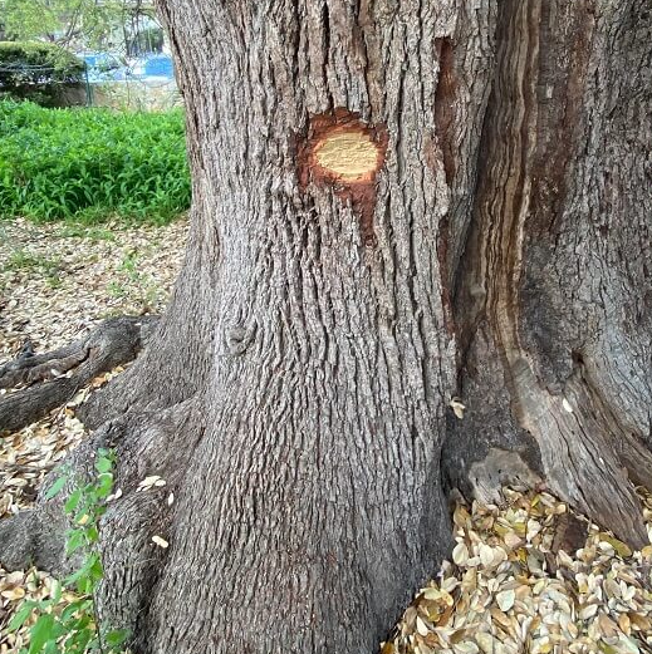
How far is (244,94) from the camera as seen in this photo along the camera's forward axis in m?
1.65

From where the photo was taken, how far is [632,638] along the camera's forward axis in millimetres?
1610

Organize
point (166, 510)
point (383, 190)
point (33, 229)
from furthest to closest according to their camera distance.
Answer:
point (33, 229) > point (166, 510) > point (383, 190)

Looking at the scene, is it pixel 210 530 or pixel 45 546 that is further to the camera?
pixel 45 546

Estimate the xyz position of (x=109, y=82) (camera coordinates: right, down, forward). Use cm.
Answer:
(-428, -485, 1419)

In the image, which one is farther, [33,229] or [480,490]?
[33,229]

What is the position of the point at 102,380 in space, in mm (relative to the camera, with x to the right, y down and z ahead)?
(-960, 243, 2933)

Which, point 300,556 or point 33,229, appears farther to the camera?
point 33,229

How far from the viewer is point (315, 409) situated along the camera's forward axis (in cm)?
178

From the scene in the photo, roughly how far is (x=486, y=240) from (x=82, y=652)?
1.53m

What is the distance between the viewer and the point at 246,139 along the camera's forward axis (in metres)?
1.69

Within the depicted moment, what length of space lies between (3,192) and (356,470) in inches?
210

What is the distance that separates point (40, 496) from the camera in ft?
7.39

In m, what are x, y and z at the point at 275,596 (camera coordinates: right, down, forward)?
(-0.13, 0.68, 1.62)

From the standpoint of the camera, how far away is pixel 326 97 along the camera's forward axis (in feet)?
5.07

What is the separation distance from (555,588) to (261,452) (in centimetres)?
91

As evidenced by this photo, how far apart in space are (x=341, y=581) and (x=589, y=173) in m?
1.37

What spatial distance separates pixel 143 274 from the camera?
14.7 ft

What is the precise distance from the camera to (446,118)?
1564 mm

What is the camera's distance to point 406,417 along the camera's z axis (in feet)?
5.89

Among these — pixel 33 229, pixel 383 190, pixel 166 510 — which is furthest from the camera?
pixel 33 229

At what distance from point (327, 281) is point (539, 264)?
2.32 ft

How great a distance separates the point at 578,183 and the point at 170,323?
4.82ft
